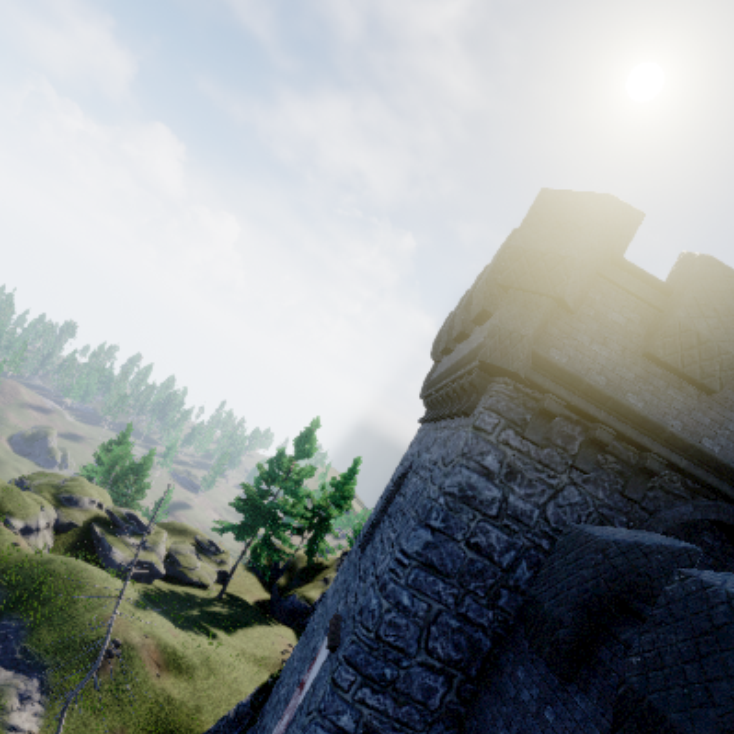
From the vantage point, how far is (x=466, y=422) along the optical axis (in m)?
11.0

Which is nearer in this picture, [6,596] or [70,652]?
[70,652]

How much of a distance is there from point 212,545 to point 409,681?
119 ft

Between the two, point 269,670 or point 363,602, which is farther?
point 269,670

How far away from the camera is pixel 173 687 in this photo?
21.6 metres

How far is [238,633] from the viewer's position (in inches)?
1204

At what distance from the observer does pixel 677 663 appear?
15.4ft

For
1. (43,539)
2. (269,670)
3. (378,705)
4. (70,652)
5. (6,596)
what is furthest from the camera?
(43,539)

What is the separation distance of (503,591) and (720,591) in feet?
17.3

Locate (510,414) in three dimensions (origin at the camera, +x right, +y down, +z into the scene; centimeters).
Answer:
(250, 86, 998)

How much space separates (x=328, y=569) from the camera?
143ft

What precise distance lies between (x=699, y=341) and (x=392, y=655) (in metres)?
7.18

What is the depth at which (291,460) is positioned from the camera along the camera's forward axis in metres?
38.4

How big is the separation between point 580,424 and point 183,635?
21.6 metres

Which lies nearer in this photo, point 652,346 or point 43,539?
point 652,346

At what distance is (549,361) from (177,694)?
1992cm

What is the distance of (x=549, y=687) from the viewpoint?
7369 mm

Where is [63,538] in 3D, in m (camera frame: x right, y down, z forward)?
(-16.94, 9.76, 33.23)

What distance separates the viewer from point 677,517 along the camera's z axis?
31.9 ft

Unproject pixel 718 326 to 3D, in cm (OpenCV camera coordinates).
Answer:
(562, -61, 919)

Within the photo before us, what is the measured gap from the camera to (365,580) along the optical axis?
12.0 metres

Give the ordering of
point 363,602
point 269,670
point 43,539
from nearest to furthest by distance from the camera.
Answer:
1. point 363,602
2. point 269,670
3. point 43,539

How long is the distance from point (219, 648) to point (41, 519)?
1225cm
